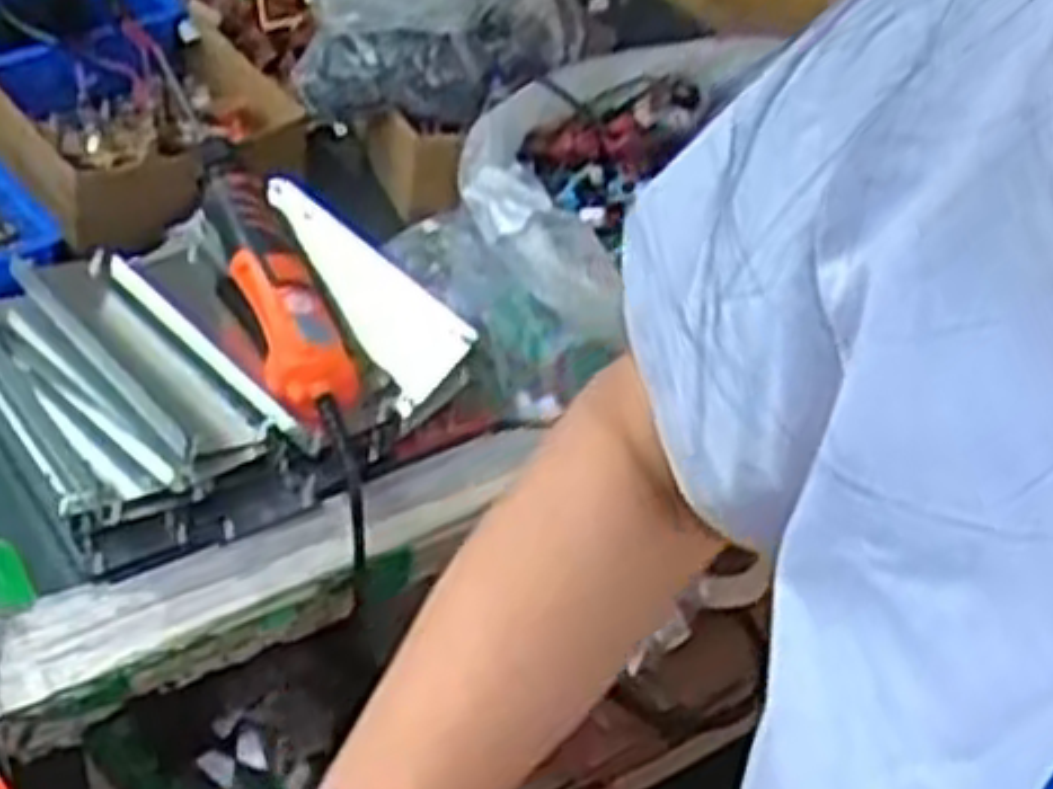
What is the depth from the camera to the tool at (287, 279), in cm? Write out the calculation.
Edges: (213, 138), (338, 409)
True span parallel to the image plane ≈ 17.0 cm
Apparent span = √((338 − 213)² + (409 − 138)²) = 298 px
Focal length ≈ 1510 px
Depth = focal length × true span / apparent span = 1510 × 17.0 / 298 = 86.1 cm
